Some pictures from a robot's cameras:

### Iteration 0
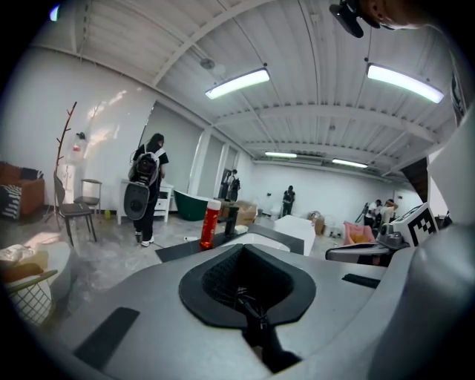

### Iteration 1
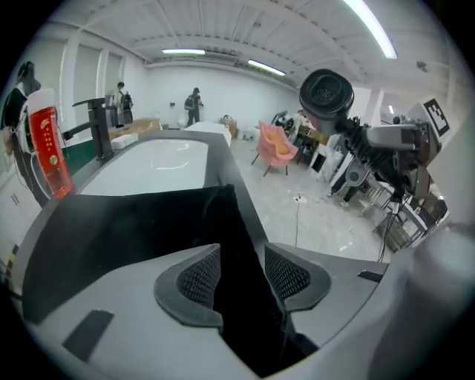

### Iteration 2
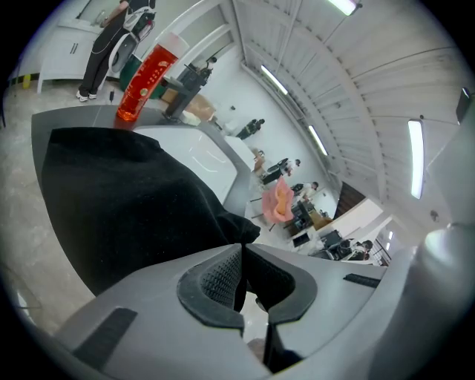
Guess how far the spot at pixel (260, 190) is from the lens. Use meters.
About 3.61 metres from the camera.

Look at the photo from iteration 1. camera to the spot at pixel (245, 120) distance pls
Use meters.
I'd say 3.82 metres.

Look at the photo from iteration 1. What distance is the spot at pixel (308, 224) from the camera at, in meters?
Looks like 1.27 metres.

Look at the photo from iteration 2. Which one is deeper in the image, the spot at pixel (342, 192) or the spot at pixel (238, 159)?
the spot at pixel (342, 192)

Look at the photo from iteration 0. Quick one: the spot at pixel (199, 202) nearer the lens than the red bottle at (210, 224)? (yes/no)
no

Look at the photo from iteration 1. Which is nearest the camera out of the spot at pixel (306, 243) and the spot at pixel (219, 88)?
The nearer one is the spot at pixel (306, 243).

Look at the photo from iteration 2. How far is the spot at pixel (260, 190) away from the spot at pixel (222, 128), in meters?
Straight line: 2.78 metres.

